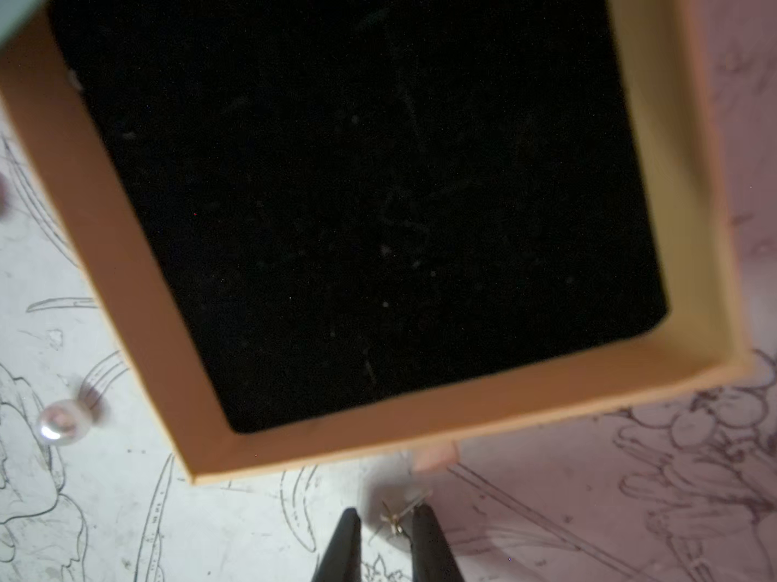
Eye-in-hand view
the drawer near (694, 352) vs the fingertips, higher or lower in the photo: Higher
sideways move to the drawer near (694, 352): Right: 39 mm
